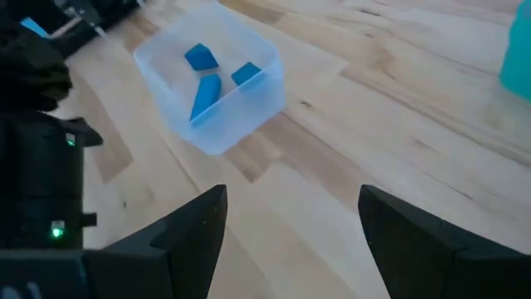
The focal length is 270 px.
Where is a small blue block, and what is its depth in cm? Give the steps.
Pixel: (200, 57)
Opposite edges: (193, 47), (207, 69)
Size in the image = √((207 − 193)² + (69 − 47)²) = 26 px
Actual size ≈ 3.5 cm
Depth = focal length × actual size / size in the image = 270 × 3.5 / 26 = 36.3 cm
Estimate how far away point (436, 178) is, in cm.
21.6
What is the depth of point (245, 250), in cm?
23.7
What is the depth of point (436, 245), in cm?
6.3
